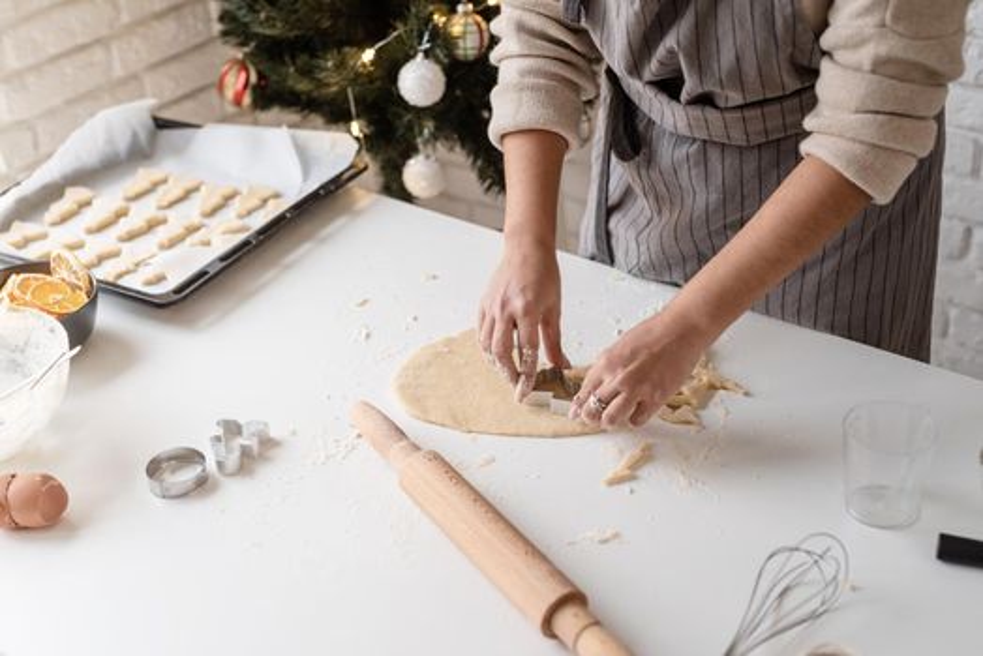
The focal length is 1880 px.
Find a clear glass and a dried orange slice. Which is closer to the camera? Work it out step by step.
Clear glass: pixel (886, 462), depth ≈ 154.5 cm
Dried orange slice: pixel (57, 297), depth ≈ 183.8 cm
Compare the depths: 154.5 < 183.8
Closer: clear glass
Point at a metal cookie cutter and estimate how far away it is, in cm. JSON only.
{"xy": [554, 390], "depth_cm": 169.2}
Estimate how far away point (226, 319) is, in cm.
185.4
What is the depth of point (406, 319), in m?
1.831
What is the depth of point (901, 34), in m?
1.561
